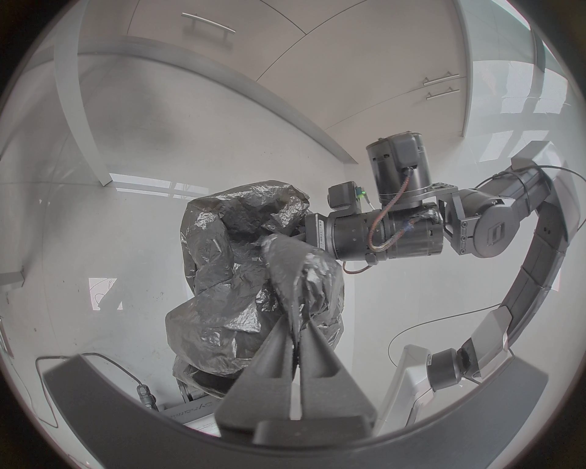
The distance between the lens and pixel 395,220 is 139 mm.
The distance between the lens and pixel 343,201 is 186 mm.
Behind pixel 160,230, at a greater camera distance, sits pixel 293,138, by 378 mm.
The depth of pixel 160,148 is 296 mm.
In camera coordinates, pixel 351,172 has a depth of 997 mm.
